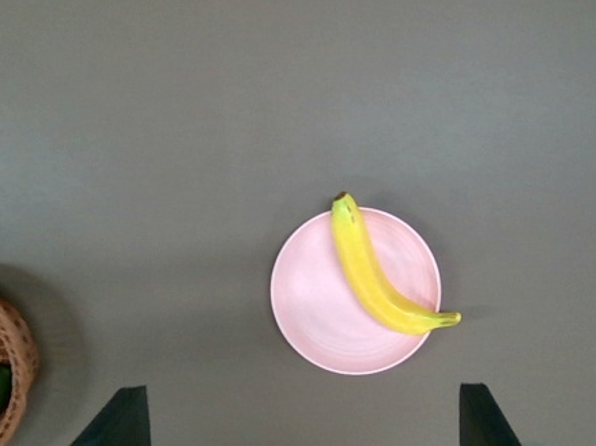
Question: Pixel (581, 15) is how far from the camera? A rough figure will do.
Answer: Around 575 millimeters.

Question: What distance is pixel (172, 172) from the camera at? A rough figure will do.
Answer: About 648 millimeters from the camera.

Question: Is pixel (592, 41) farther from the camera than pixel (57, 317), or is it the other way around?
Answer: Pixel (57, 317) sits farther back.

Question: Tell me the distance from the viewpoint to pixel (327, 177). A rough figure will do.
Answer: Around 627 millimeters.

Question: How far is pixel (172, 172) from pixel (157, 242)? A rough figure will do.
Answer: I get 88 millimeters.

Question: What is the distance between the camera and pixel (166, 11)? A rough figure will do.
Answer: 632 millimeters from the camera.

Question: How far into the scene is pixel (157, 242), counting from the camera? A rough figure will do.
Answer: Roughly 657 millimeters from the viewpoint.

